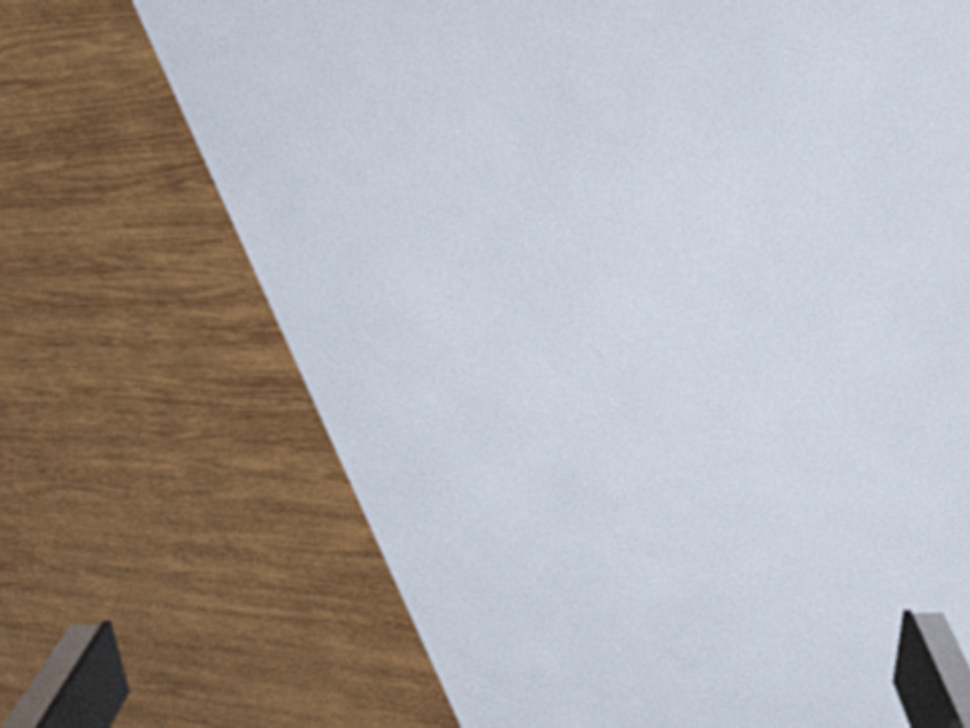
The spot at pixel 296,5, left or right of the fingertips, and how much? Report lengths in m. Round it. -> 0.10 m to the left
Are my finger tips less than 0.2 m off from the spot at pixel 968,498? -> nope
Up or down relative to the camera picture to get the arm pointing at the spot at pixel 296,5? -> up
